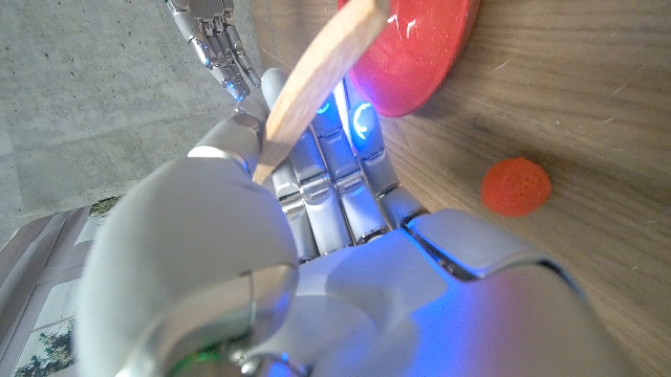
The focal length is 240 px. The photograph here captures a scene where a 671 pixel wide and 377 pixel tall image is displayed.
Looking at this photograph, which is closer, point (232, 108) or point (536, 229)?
point (536, 229)

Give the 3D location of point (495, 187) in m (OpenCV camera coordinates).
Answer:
(0.123, -0.004, 0.174)

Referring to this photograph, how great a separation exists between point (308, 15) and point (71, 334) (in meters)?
0.773

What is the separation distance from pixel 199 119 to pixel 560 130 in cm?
102.8

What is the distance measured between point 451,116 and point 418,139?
2.06 inches

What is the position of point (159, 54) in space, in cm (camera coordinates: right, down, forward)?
(-55.8, -41.8, 76.8)

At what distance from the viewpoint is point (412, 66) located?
9.90 inches

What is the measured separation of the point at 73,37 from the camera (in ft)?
2.193

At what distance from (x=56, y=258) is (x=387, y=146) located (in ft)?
3.079

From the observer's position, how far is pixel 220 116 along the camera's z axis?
36.97 inches

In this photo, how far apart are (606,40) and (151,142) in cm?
111.7

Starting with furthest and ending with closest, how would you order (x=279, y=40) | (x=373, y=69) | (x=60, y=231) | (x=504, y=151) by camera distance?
(x=60, y=231) → (x=279, y=40) → (x=373, y=69) → (x=504, y=151)

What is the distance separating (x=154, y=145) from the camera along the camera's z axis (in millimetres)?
886

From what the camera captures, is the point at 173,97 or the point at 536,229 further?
the point at 173,97

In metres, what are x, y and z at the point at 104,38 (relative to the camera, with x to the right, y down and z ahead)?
(-0.668, -0.423, 0.694)

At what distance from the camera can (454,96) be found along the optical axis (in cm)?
22.6

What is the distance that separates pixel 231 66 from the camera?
0.380 meters

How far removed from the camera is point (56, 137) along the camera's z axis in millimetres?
756

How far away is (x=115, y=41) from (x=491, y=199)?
102.7cm

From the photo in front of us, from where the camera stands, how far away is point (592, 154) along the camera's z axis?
0.498 ft

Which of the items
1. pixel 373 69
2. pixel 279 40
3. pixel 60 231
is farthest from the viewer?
pixel 60 231

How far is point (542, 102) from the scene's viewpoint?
167 millimetres

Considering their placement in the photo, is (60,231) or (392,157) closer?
(392,157)
